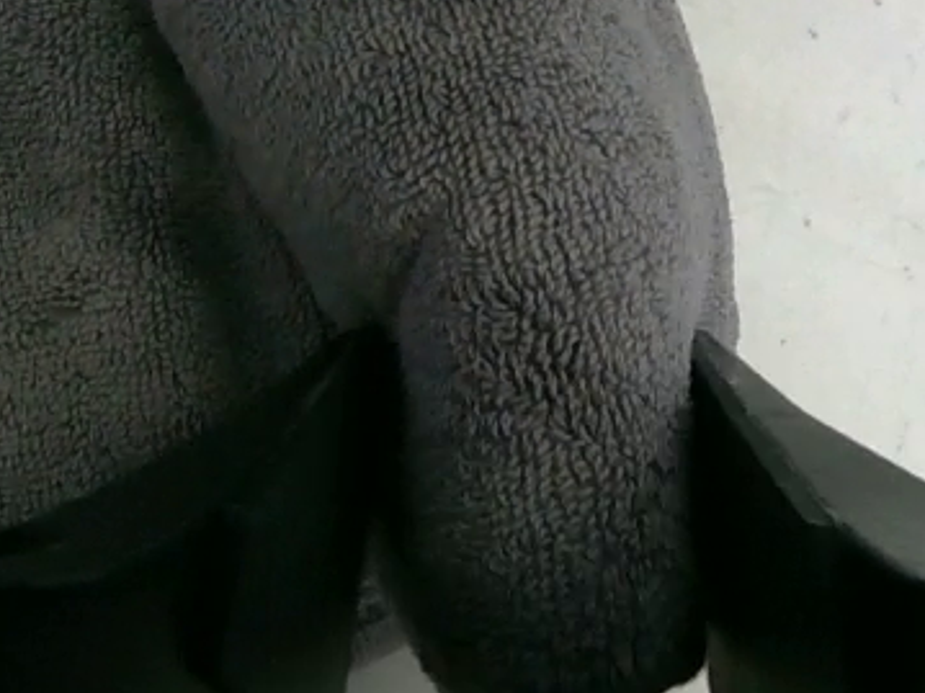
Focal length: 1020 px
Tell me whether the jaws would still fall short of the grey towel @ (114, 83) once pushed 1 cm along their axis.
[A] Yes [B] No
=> A
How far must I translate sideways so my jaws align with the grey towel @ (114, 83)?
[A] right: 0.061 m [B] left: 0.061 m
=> B
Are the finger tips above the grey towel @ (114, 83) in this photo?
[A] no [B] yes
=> A
